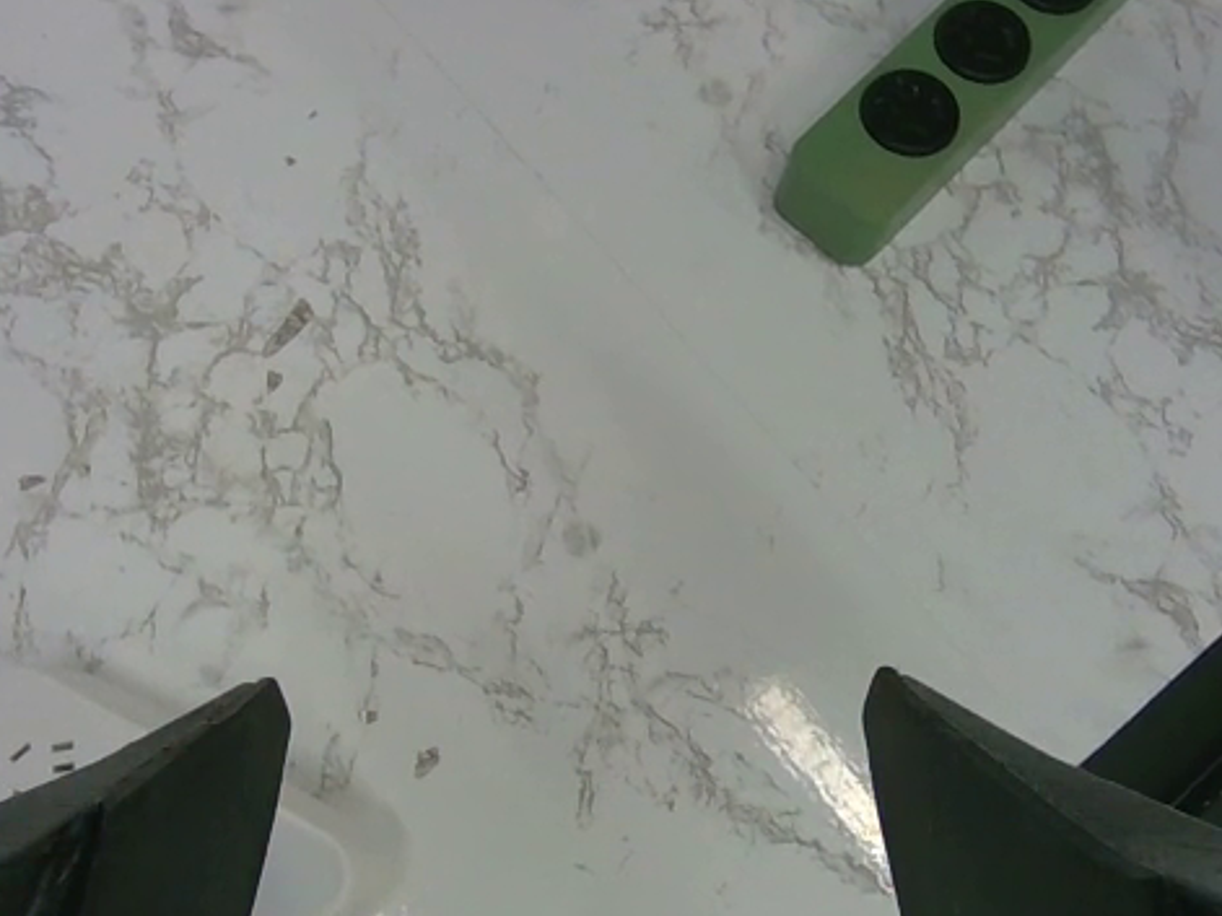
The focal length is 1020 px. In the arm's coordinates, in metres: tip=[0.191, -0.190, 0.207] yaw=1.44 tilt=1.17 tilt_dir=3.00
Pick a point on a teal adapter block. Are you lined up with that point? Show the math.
Teal adapter block: at (940, 94)
Where the gripper would land if lowered vertically: (566, 804)
Gap right in the picture ≈ 0.138 m
Gap up in the picture ≈ 0.251 m
Picture right, in the arm's axes = (cos(yaw), sin(yaw)) = (cos(1.44), sin(1.44)) = (0.130, 0.991)
Picture up, in the arm's axes = (-sin(yaw), cos(yaw)) = (-0.991, 0.130)
Move = gap right × picture right + gap up × picture up = 0.138 × (0.130, 0.991) + 0.251 × (-0.991, 0.130) = (-0.231, 0.169) m
Target = tip + move = (0.191, -0.190) + (-0.231, 0.169) = (-0.040, -0.021) m
Distance to move = √((-0.231)² + 0.169²) = 0.286 m
Lined up (within 0.02 m)? 0.286 ≥ 0.02, so no
